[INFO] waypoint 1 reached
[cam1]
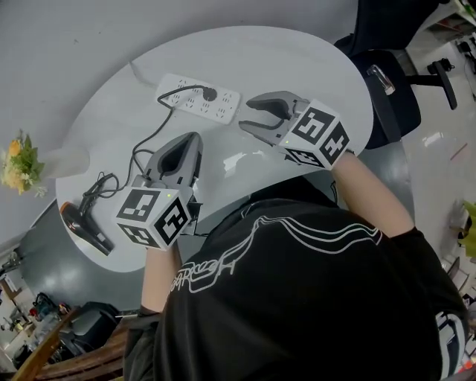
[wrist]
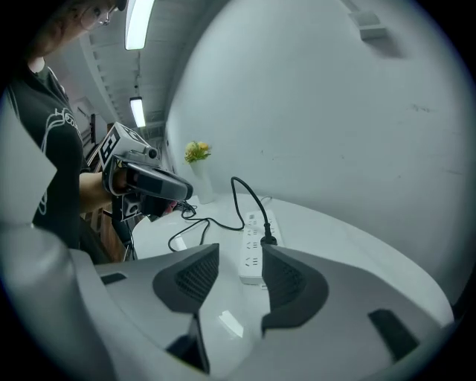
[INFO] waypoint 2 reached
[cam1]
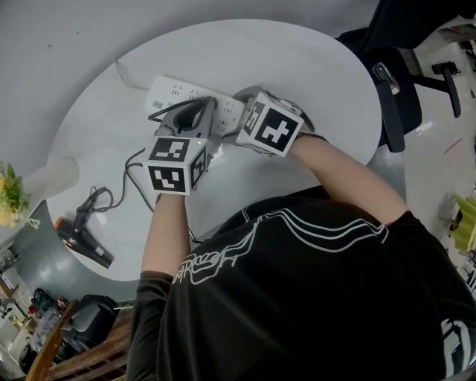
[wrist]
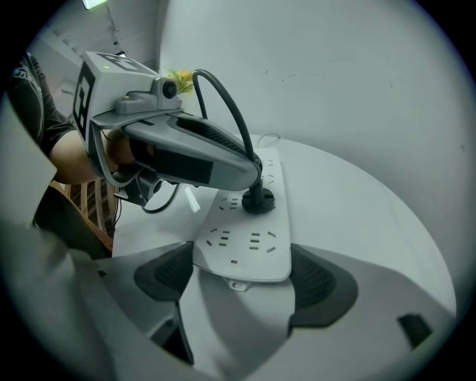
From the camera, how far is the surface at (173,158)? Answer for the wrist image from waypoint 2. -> approx. 0.081 m
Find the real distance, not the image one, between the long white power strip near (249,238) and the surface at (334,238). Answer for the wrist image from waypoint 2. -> approx. 0.104 m
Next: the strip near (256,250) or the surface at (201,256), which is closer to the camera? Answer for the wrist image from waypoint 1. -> the surface at (201,256)
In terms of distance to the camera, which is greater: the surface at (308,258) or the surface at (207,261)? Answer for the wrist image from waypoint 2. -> the surface at (207,261)
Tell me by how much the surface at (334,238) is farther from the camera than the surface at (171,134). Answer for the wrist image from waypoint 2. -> approx. 0.022 m
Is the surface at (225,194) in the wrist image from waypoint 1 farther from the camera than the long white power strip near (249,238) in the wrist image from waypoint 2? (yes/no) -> yes
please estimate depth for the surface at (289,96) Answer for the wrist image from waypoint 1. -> approx. 0.315 m
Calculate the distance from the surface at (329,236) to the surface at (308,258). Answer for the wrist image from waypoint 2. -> approx. 0.099 m
